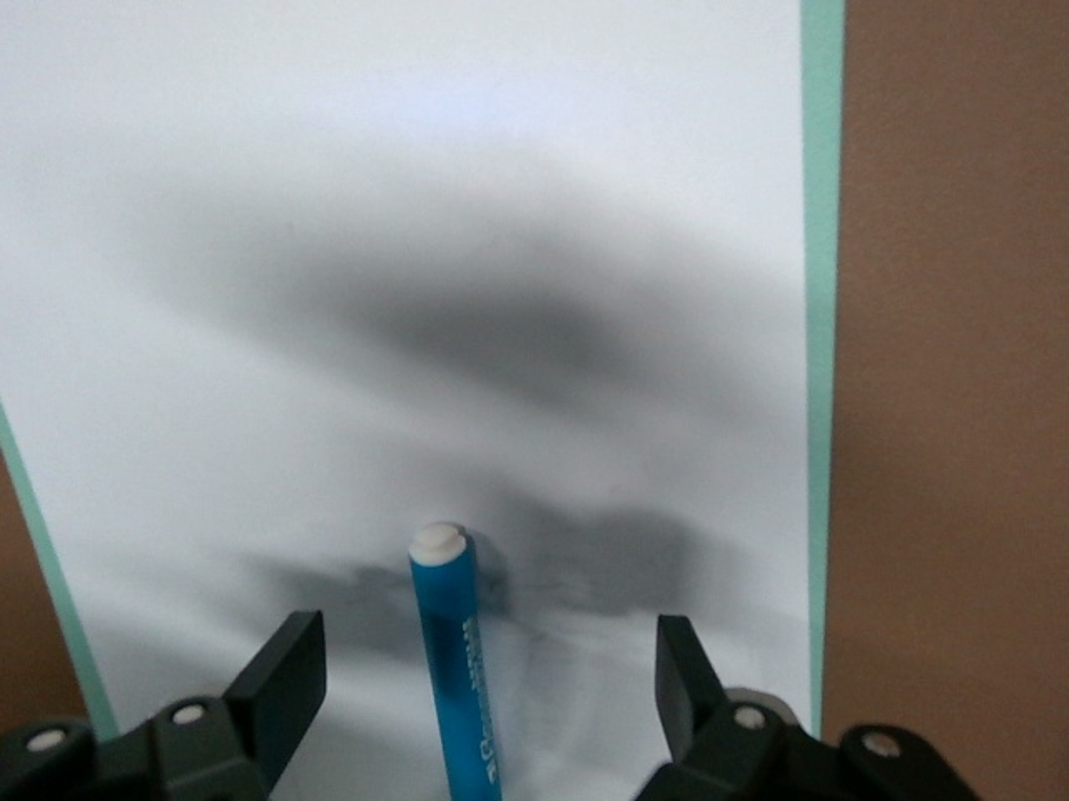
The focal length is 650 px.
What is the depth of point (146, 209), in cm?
15.6
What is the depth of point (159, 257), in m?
0.16
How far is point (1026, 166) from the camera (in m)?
0.15
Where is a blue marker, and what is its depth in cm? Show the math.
Location: (455, 659)
Edges: (427, 666), (482, 660)
Span in pixels = sqrt((482 - 427)**2 + (666 - 660)**2) = 55 px
Real span ~ 1.5 cm
Depth = focal length * real span / span in pixels = 650 * 1.5 / 55 = 17.7 cm
